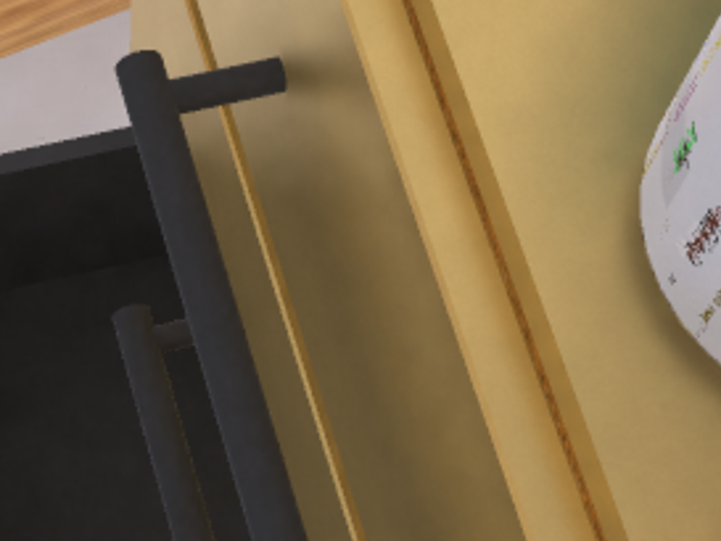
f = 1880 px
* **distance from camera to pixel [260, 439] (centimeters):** 37.7
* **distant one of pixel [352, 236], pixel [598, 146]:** pixel [352, 236]
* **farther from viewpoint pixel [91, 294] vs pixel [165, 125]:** pixel [91, 294]
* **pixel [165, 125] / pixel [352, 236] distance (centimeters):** 5.0
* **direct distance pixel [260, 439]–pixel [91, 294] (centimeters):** 38.9
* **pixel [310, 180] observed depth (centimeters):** 41.5
